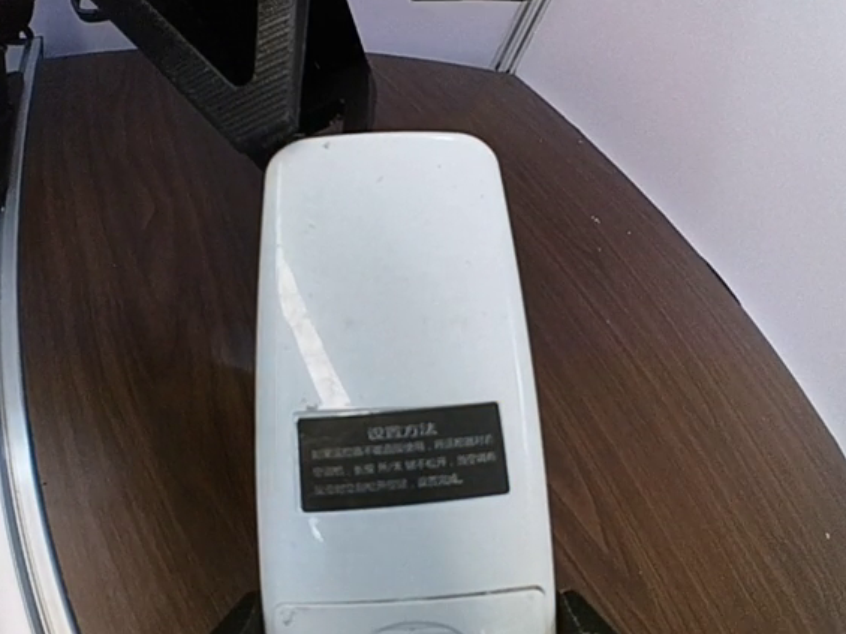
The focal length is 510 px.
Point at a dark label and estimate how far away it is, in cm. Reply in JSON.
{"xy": [442, 453], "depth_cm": 8.4}
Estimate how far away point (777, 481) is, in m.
0.37
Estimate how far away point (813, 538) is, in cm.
34.1
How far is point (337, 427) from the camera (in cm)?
8.4
